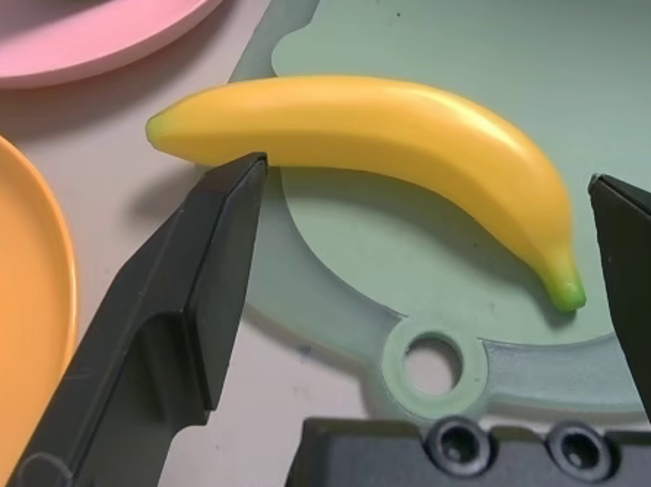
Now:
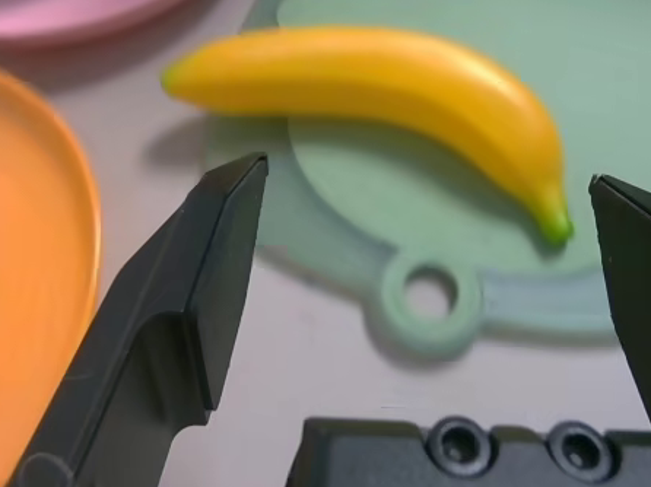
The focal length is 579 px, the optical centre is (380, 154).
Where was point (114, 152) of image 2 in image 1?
[94, 204]
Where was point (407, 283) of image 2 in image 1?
[408, 353]
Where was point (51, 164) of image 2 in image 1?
[25, 219]
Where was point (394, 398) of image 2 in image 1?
hidden
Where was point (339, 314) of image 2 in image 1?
[335, 386]
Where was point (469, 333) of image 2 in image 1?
[474, 409]
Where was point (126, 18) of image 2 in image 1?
[111, 61]
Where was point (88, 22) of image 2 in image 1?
[70, 65]
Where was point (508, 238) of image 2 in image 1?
[516, 304]
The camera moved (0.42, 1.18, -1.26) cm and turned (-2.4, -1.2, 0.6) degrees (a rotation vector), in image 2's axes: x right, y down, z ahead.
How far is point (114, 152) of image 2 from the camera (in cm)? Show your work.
Match in image 1: (94, 204)
Lens distortion: small
With the camera's turn undone = (94, 204) rotated by (2.4, 1.2, -0.6) degrees = (110, 182)
Shift in y = 182 - 152 = 30 px
Pixels from centre = 182 - 154 = 28 px
Depth = (focal length * move down - pixels from centre * move ahead) / shift = (579 * 1.18 - 28 * (-1.26)) / 30 = (683.22 - (-35.28)) / 30 = 718.5 / 30 = 23.9 cm
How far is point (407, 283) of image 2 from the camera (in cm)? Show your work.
Match in image 1: (408, 353)
Lens distortion: small
With the camera's turn undone = (408, 353) rotated by (2.4, 1.2, -0.6) degrees = (422, 326)
Shift in y = 326 - 283 = 43 px
Pixels from centre = 326 - 154 = 172 px
Depth = (focal length * move down - pixels from centre * move ahead) / shift = (579 * 1.18 - 172 * (-1.26)) / 43 = (683.22 - (-216.72)) / 43 = 899.94 / 43 = 20.9 cm
